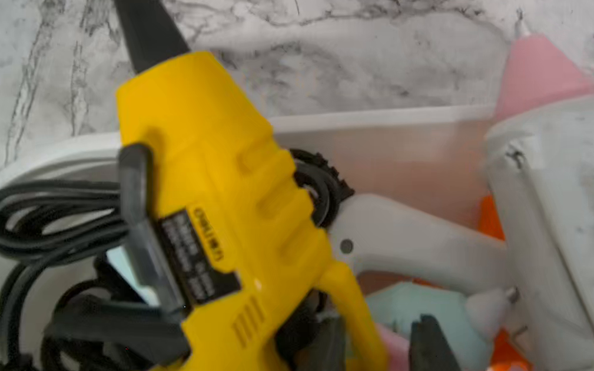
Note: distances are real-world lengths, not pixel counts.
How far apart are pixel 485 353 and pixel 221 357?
0.239 feet

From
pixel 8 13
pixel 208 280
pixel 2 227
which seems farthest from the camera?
pixel 8 13

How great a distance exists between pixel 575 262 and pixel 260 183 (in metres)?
0.073

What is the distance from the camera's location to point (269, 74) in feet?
0.683

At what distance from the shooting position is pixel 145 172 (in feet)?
0.301

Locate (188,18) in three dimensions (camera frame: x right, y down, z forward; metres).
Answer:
(-0.058, -0.086, 0.222)

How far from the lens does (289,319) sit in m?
0.095

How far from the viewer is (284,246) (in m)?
0.092

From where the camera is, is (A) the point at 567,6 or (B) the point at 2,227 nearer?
(B) the point at 2,227

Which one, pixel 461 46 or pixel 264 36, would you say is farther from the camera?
pixel 264 36

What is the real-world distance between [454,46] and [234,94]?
144 mm

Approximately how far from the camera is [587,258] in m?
0.082

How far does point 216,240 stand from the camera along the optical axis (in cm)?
9.0

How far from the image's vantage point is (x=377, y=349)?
0.311ft

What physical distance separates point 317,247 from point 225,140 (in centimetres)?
3.1

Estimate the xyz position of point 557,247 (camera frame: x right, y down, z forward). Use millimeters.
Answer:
(60, 14, 85)

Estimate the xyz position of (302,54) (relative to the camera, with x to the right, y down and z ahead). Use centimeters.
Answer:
(0.3, -6.5, 20.6)

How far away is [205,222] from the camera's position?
0.295 feet

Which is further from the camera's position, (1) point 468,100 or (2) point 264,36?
(2) point 264,36

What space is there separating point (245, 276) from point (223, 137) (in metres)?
0.028

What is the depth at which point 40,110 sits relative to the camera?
0.228 m

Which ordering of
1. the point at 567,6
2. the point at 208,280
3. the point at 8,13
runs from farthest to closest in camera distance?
the point at 8,13 → the point at 567,6 → the point at 208,280
